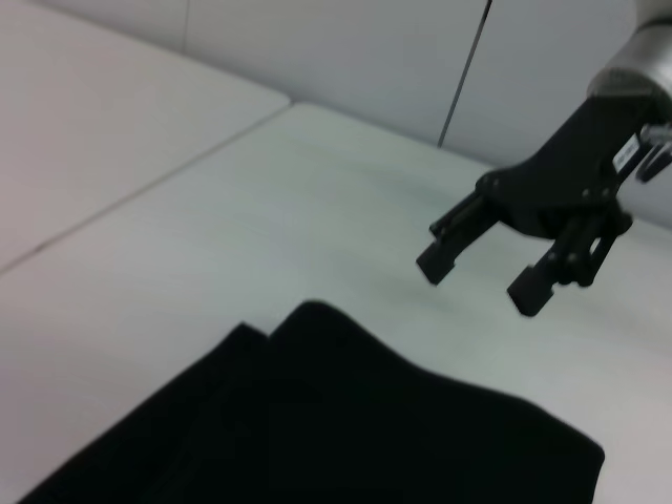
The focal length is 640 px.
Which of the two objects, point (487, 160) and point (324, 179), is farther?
point (487, 160)

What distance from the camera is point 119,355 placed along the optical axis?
15.45 inches

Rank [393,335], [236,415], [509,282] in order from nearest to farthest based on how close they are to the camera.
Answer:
[236,415] → [393,335] → [509,282]

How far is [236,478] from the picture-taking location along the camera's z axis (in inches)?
13.17

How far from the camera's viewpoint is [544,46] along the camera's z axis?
2.416 ft

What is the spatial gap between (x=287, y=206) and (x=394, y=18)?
1.047 ft

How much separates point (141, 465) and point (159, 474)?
0.011 metres

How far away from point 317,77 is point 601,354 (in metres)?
0.507

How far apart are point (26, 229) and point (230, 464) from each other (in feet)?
0.828

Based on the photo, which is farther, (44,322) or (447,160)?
(447,160)

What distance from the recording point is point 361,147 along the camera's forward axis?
765mm

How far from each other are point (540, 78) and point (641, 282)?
0.269 metres

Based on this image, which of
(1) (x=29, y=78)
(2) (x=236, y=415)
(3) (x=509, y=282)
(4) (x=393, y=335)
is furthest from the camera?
(1) (x=29, y=78)

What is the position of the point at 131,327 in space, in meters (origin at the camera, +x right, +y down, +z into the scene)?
(-0.128, 0.046, 0.416)

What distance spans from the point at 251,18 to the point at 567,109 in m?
0.411

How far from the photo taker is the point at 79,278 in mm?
445

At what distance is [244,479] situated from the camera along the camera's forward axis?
336 millimetres

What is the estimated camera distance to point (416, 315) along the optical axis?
0.505 m

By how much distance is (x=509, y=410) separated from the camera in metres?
0.423

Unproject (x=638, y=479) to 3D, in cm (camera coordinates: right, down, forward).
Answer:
(19.7, 14.3, 41.1)

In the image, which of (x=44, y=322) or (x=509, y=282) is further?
(x=509, y=282)

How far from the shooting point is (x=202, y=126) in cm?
70.3

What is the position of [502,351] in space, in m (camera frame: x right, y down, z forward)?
(0.133, 0.073, 0.491)
